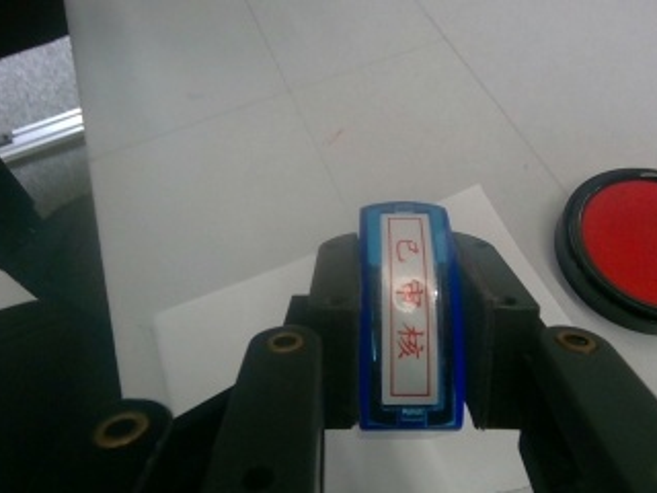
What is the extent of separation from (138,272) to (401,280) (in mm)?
146

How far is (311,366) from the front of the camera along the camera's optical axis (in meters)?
0.065

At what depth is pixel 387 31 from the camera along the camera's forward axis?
9.87 inches

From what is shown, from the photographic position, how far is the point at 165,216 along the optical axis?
0.210m

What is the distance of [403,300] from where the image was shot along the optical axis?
0.086 meters

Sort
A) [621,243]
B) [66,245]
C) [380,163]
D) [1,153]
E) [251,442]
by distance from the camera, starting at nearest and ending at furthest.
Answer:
[251,442]
[621,243]
[380,163]
[66,245]
[1,153]

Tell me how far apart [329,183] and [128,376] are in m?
0.115

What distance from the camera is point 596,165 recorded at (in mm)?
194

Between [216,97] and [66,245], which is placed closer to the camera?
[216,97]

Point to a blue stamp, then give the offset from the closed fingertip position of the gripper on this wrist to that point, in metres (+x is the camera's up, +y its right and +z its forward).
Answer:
[411,317], offset (-0.007, -0.001, -0.026)

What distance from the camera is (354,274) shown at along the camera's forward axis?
3.46 inches

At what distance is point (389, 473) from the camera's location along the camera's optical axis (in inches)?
5.87

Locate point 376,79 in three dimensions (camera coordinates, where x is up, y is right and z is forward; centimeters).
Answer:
(8.9, 2.6, 23.4)

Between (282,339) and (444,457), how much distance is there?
4.17 inches

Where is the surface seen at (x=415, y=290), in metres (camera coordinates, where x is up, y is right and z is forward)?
(-0.009, 0.017, 0.087)

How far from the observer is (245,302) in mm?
185

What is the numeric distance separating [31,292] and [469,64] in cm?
26.6

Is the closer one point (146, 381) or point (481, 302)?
point (481, 302)
